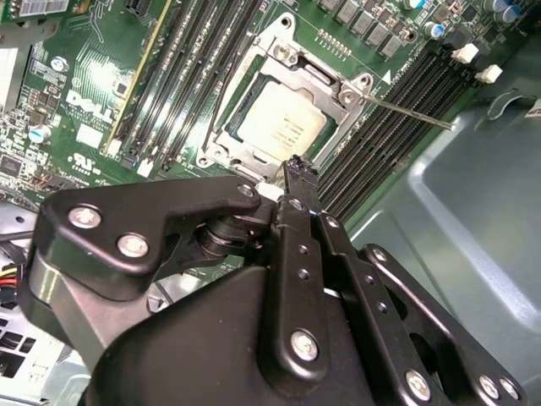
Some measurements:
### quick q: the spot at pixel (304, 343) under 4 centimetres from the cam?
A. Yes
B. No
B

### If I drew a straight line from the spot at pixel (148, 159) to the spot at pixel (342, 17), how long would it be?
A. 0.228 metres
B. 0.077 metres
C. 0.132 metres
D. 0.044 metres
C

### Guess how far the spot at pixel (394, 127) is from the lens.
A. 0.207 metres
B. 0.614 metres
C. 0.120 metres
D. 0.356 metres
A

